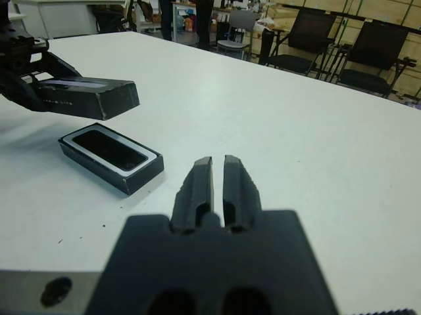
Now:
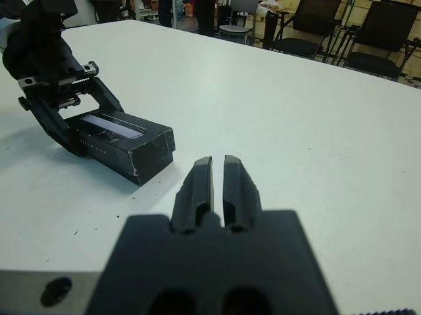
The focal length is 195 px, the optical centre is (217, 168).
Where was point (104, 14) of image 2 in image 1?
[105, 25]
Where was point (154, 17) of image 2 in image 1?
[155, 30]
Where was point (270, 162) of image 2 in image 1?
[262, 173]
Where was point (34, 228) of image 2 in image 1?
[17, 235]
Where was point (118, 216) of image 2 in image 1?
[104, 226]
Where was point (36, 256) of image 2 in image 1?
[17, 264]
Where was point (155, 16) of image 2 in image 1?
[156, 29]
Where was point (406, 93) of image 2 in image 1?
[396, 109]
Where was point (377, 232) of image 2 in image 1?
[367, 246]
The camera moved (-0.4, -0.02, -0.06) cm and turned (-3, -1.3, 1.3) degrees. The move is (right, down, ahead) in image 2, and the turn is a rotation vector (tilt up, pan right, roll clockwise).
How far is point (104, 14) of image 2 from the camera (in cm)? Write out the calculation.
Match in image 1: (105, 25)
Lens distortion: small
Corrected for the turn = (105, 25) rotated by (3, 1.3, -1.3) degrees = (103, 13)
Disparity in x = 103 - 104 = -1 px, too small to triangulate
Depth by eye ≈ 213.5 cm
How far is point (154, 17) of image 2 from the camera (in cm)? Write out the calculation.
Match in image 1: (155, 30)
Lens distortion: small
Corrected for the turn = (155, 30) rotated by (3, 1.3, -1.3) degrees = (154, 17)
Disparity in x = 154 - 154 = 0 px, too small to triangulate
Depth by eye ≈ 302.2 cm
